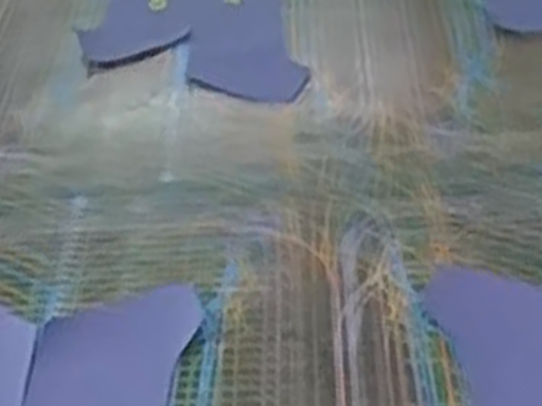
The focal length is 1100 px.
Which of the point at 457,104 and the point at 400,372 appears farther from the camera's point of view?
the point at 457,104

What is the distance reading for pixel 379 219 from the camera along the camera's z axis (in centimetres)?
81.4

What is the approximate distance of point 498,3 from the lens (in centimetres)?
102.8

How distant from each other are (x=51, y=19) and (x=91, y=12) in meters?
0.040

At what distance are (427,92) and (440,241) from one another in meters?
0.173

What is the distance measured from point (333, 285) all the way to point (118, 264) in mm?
158

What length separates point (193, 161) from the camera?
2.853 ft

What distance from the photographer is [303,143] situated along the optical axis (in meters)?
0.888

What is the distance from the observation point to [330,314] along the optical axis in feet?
2.455

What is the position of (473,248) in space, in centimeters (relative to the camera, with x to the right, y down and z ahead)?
(14.5, 3.2, 79.0)

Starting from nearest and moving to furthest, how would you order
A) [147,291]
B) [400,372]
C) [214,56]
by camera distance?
1. [400,372]
2. [147,291]
3. [214,56]

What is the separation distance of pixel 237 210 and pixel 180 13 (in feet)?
0.972

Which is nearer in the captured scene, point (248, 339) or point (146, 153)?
point (248, 339)

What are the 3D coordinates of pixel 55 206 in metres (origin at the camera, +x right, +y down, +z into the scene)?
(-0.168, 0.003, 0.853)

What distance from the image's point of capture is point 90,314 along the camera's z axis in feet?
2.516

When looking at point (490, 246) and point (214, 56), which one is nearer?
point (490, 246)

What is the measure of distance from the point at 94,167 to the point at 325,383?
28.1cm

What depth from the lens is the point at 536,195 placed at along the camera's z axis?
0.825m

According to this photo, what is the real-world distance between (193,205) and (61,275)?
0.114 meters

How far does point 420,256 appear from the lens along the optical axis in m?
0.785

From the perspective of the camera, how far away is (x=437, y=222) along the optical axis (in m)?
0.811

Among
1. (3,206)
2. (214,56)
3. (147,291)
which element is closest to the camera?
(147,291)

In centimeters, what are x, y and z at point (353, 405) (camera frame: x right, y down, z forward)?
(5.1, 12.5, 68.5)
